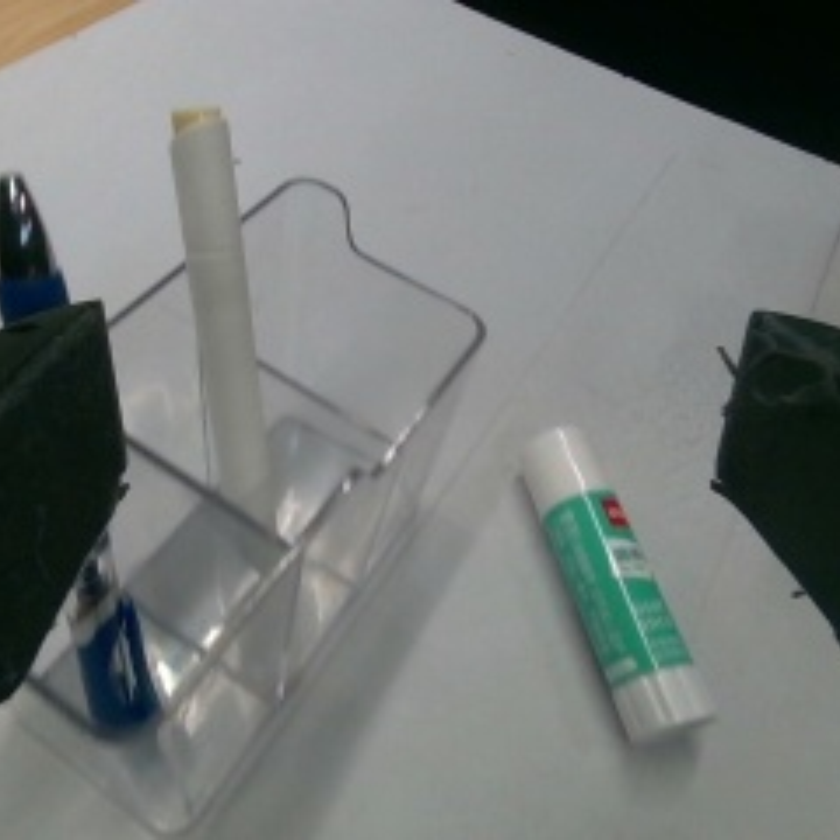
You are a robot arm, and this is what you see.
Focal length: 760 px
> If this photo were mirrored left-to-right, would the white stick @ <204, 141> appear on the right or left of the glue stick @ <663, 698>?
Right.
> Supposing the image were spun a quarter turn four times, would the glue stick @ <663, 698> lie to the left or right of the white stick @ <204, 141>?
Right.
